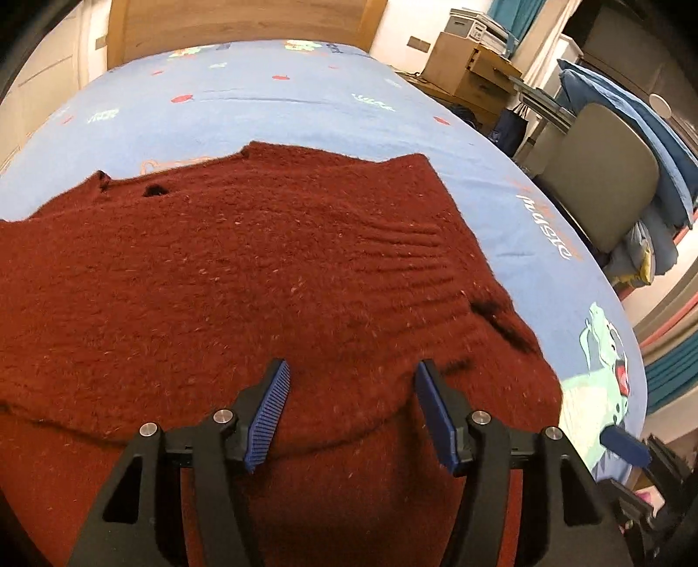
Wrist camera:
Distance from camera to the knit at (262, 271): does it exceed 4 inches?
yes
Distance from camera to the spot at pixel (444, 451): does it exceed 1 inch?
yes
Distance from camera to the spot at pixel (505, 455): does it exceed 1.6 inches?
yes
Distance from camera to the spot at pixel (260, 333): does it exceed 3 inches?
yes
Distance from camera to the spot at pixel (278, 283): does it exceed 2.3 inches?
yes
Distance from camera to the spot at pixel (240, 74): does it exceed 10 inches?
yes
